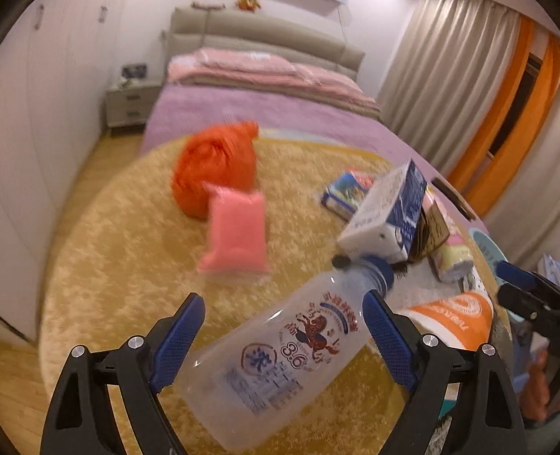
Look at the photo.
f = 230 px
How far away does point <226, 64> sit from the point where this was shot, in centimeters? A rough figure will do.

112 cm

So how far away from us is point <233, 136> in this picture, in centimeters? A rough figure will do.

17 cm

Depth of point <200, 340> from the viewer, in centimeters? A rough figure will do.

12 cm

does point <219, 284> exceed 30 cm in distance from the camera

no

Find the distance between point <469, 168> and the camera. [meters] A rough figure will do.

1.41 m

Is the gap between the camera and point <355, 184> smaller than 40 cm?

yes

